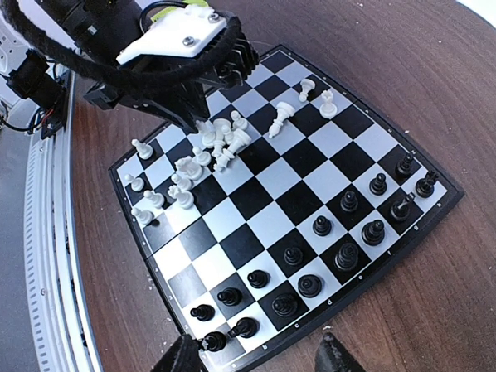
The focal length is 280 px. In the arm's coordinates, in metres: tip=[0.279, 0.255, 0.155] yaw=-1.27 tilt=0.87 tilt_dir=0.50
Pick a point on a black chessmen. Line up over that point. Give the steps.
Black chessmen: at (373, 234)
Where the gripper would land: (294, 331)
Offset right in the picture ≈ 0.067 m
Offset up in the picture ≈ 0.067 m
Picture right, in the arm's axes = (cos(yaw), sin(yaw)) = (cos(-1.27), sin(-1.27)) = (0.296, -0.955)
Picture up, in the arm's axes = (-sin(yaw), cos(yaw)) = (0.955, 0.296)
Move = offset right × picture right + offset up × picture up = 0.067 × (0.296, -0.955) + 0.067 × (0.955, 0.296) = (0.084, -0.044) m
Target = tip + move = (0.279, 0.255) + (0.084, -0.044) = (0.363, 0.211) m
Distance to move = √(0.084² + (-0.044)²) = 0.095 m
Lined up to begin with (within 0.02 m)? 0.095 ≥ 0.02, so no
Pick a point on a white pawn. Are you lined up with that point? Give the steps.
White pawn: at (144, 149)
Where the gripper would land: (294, 331)
Offset right in the picture ≈ -0.155 m
Offset up in the picture ≈ 0.190 m
Picture right, in the arm's axes = (cos(yaw), sin(yaw)) = (cos(-1.27), sin(-1.27)) = (0.296, -0.955)
Picture up, in the arm's axes = (-sin(yaw), cos(yaw)) = (0.955, 0.296)
Move = offset right × picture right + offset up × picture up = -0.155 × (0.296, -0.955) + 0.190 × (0.955, 0.296) = (0.136, 0.204) m
Target = tip + move = (0.279, 0.255) + (0.136, 0.204) = (0.415, 0.459) m
Distance to move = √(0.136² + 0.204²) = 0.245 m
Lined up (within 0.02 m)? 0.245 ≥ 0.02, so no
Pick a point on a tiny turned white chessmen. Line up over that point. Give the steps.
Tiny turned white chessmen: at (327, 109)
Where the gripper would land: (294, 331)
Offset right in the picture ≈ 0.049 m
Offset up in the picture ≈ 0.199 m
Picture right, in the arm's axes = (cos(yaw), sin(yaw)) = (cos(-1.27), sin(-1.27)) = (0.296, -0.955)
Picture up, in the arm's axes = (-sin(yaw), cos(yaw)) = (0.955, 0.296)
Move = offset right × picture right + offset up × picture up = 0.049 × (0.296, -0.955) + 0.199 × (0.955, 0.296) = (0.205, 0.012) m
Target = tip + move = (0.279, 0.255) + (0.205, 0.012) = (0.484, 0.267) m
Distance to move = √(0.205² + 0.012²) = 0.205 m
Lined up to begin with (within 0.02 m)? 0.205 ≥ 0.02, so no
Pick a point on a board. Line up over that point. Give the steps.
Board: at (255, 209)
Where the gripper would land: (294, 331)
Offset right in the picture ≈ -0.029 m
Offset up in the picture ≈ 0.107 m
Picture right, in the arm's axes = (cos(yaw), sin(yaw)) = (cos(-1.27), sin(-1.27)) = (0.296, -0.955)
Picture up, in the arm's axes = (-sin(yaw), cos(yaw)) = (0.955, 0.296)
Move = offset right × picture right + offset up × picture up = -0.029 × (0.296, -0.955) + 0.107 × (0.955, 0.296) = (0.094, 0.059) m
Target = tip + move = (0.279, 0.255) + (0.094, 0.059) = (0.373, 0.314) m
Distance to move = √(0.094² + 0.059²) = 0.111 m
Lined up to begin with (within 0.02 m)? 0.111 ≥ 0.02, so no
